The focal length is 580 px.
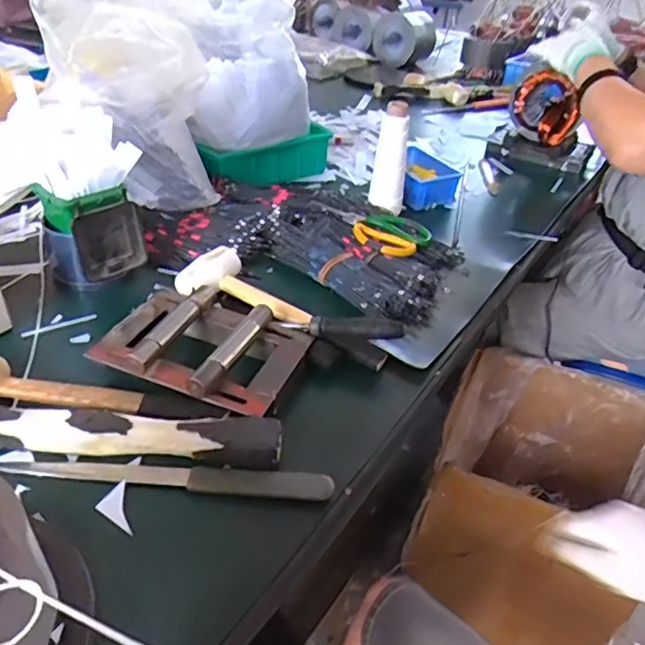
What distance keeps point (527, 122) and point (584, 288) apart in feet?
1.164

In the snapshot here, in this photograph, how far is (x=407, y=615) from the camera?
58.7 centimetres

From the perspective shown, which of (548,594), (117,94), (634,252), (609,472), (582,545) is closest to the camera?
(582,545)

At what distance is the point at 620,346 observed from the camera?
115.2 cm

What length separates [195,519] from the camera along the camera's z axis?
47.2cm

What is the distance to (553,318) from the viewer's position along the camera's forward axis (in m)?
1.194

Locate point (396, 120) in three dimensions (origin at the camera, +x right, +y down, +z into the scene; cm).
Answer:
(10.8, -29.6, 84.5)

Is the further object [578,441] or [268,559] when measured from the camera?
[578,441]

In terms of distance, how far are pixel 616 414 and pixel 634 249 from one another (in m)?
0.323

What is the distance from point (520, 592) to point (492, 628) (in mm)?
127

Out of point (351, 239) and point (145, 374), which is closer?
point (145, 374)

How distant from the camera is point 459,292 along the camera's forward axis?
0.739 meters

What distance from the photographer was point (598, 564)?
1.740ft

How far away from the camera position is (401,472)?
1475 millimetres

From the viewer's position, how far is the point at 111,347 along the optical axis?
1.928 feet

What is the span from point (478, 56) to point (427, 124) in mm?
849

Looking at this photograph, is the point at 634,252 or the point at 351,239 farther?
the point at 634,252

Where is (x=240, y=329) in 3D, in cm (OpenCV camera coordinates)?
(-8.5, 0.7, 60.2)

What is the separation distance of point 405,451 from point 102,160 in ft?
3.610

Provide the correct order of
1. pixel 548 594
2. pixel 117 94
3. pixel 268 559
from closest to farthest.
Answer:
pixel 268 559 < pixel 117 94 < pixel 548 594

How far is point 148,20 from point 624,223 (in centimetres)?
92.4

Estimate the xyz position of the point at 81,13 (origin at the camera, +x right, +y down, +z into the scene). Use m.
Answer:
(-0.387, -0.498, 0.929)

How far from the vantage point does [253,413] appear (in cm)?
52.5
